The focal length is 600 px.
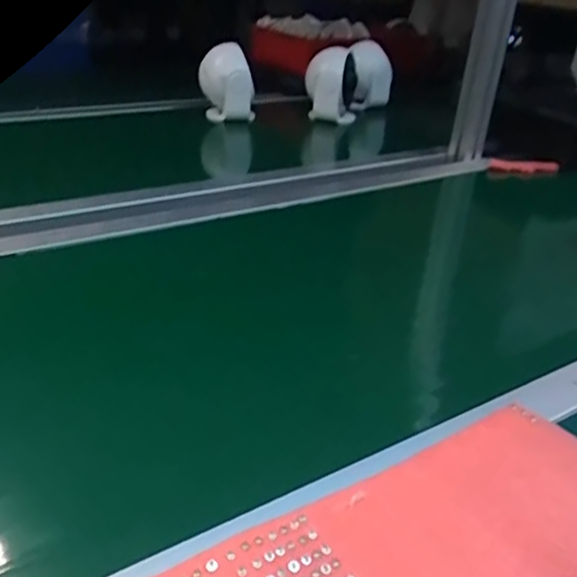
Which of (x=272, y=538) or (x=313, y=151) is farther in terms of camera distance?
(x=313, y=151)

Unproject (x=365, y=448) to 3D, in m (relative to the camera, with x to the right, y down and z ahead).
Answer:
(0.154, 0.319, 1.204)

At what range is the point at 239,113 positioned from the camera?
1.16m

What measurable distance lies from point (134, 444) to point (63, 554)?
0.587 ft

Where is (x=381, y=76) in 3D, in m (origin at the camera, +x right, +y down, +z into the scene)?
(0.210, -0.479, 1.362)

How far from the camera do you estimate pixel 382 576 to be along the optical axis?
31.7 centimetres

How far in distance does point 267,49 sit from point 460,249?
79.5 cm

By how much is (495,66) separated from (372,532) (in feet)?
3.36

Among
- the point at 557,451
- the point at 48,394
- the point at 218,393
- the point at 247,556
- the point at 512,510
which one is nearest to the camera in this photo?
the point at 247,556

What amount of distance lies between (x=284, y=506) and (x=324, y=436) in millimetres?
833

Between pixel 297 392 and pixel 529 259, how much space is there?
1.668 ft

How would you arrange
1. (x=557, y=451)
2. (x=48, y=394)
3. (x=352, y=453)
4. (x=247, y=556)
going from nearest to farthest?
1. (x=247, y=556)
2. (x=557, y=451)
3. (x=48, y=394)
4. (x=352, y=453)

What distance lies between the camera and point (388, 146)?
1507mm

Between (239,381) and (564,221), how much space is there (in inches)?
24.11

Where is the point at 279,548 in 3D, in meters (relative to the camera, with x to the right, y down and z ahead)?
(-0.005, 0.140, 0.327)

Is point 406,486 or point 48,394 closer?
point 406,486

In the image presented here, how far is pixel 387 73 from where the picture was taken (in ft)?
4.42

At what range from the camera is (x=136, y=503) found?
0.91m

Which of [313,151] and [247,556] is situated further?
[313,151]

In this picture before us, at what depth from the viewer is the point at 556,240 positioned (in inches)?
41.41

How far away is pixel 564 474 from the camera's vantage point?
37.9 centimetres

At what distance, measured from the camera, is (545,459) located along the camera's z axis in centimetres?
38.9

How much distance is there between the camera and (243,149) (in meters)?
1.20
